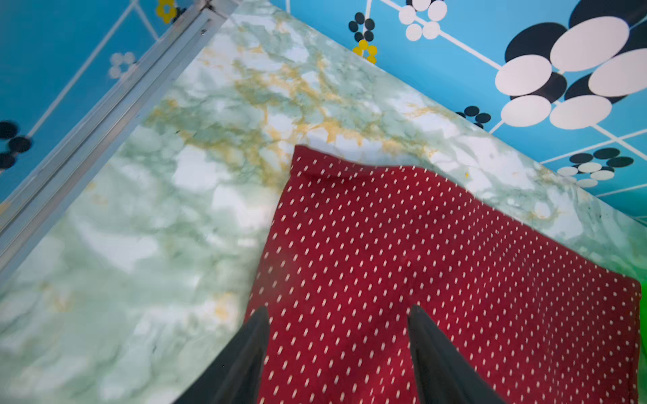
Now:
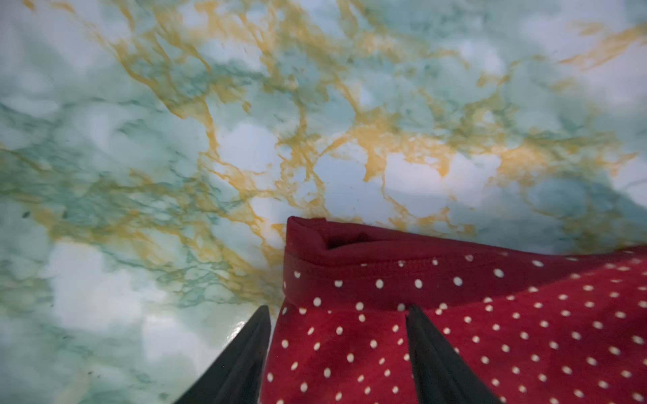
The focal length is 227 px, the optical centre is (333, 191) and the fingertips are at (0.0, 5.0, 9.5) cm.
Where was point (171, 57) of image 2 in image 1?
[255, 88]
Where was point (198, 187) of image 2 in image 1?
[256, 133]
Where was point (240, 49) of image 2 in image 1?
[282, 90]
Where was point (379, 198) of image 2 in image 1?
[332, 149]
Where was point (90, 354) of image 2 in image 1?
[184, 200]
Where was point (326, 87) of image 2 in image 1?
[313, 107]
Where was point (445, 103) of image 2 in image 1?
[359, 120]
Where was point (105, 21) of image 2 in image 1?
[233, 73]
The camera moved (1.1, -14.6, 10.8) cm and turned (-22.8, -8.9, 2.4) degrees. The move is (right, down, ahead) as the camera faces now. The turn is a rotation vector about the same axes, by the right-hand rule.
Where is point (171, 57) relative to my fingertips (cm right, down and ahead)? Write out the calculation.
In image 1: (255, 88)
Lens distortion: small, but non-square pixels can throw off triangulation
Depth by eye ≈ 9.8 cm
Right of the camera ≈ -7.1 cm
Down from the camera ≈ -5.4 cm
From the fingertips = (right, down, depth) - fingertips = (-7.1, -5.4, 9.8) - (0.0, 5.0, 9.5) = (-7.1, -10.4, 0.3) cm
Between the fingers? no
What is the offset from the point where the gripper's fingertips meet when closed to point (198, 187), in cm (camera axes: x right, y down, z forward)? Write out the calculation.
In image 1: (256, 133)
Lens distortion: small
Corrected for the turn = (256, 133) rotated by (22.8, 8.9, -2.4) degrees = (278, 28)
Shift in y = 28 - 187 = -159 px
Pixels from centre = 28 - 191 = -163 px
Depth = (focal length · move down - pixels from centre · move ahead) / shift = (227 · (-14.6) - (-163) · 10.8) / (-159) = (-3314.2 - (-1760.4)) / (-159) = -1553.8 / (-159) = 9.8 cm
Right of the camera = (x - centre x) · depth / focal length = (198 - 333) · 9.8 / 227 = -5.8 cm
Down from the camera = (y - centre y) · depth / focal length = (187 - 191) · 9.8 / 227 = -0.2 cm
From the fingertips = (right, down, depth) - fingertips = (-5.8, -0.2, 9.8) - (0.0, 5.0, 9.5) = (-5.8, -5.2, 0.3) cm
Between the fingers? no
